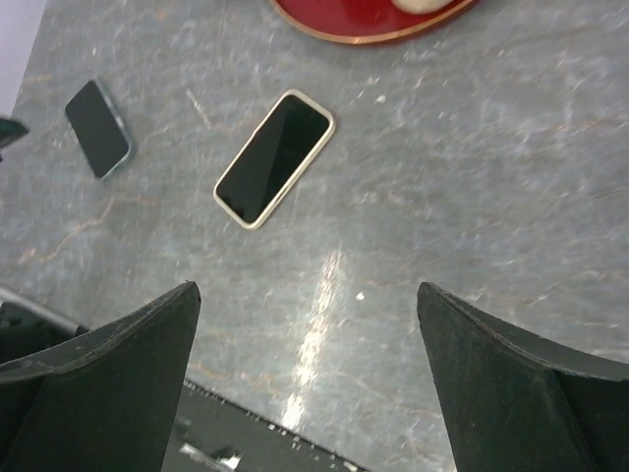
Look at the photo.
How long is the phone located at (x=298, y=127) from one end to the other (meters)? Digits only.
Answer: 0.153
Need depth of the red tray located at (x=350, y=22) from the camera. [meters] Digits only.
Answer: 0.415
